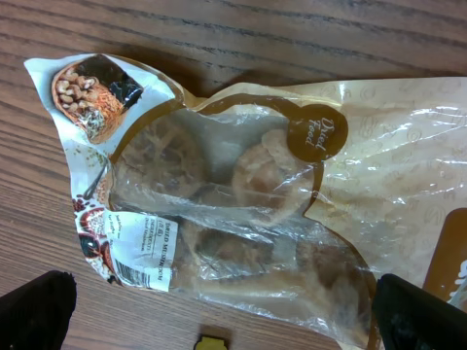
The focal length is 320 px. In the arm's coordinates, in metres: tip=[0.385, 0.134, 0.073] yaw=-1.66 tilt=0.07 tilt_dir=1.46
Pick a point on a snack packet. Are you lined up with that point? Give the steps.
Snack packet: at (263, 193)
Going straight down, the gripper lands at: (233, 206)
Error right in the image ≈ 0.012 m
Error up in the image ≈ 0.008 m
Image right, in the arm's axes = (cos(yaw), sin(yaw)) = (cos(-1.66), sin(-1.66)) = (-0.089, -0.996)
Image up, in the arm's axes = (-sin(yaw), cos(yaw)) = (0.996, -0.089)
Move = error right × image right + error up × image up = 0.012 × (-0.089, -0.996) + 0.008 × (0.996, -0.089) = (0.007, -0.013) m
Goal = tip + move = (0.385, 0.134) + (0.007, -0.013) = (0.392, 0.121) m
Length of the move = √(0.007² + (-0.013)²) = 0.015 m
Lined up (within 0.02 m)? 0.015 < 0.02, so yes
